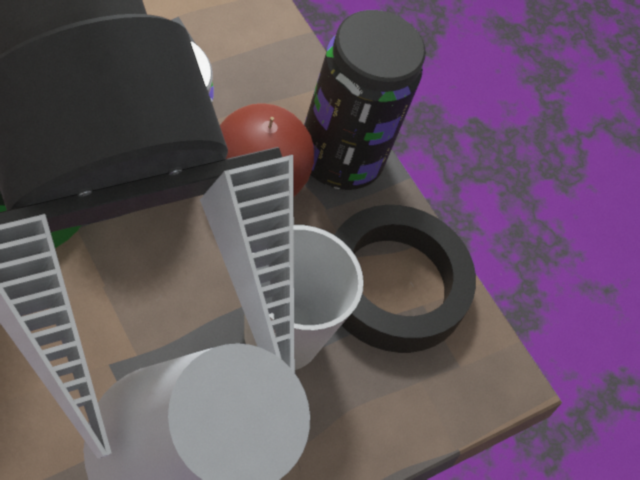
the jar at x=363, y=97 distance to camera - 32.2 inches.
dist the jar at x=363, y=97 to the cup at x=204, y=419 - 18.6 inches.
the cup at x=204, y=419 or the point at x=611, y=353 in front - The cup at x=204, y=419.
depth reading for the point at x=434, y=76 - 77.1 inches.
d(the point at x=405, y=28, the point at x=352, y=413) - 10.6 inches.
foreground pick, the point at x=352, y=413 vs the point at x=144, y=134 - The point at x=144, y=134.
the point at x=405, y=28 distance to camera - 32.8 inches.
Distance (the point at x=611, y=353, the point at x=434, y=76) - 21.1 inches.
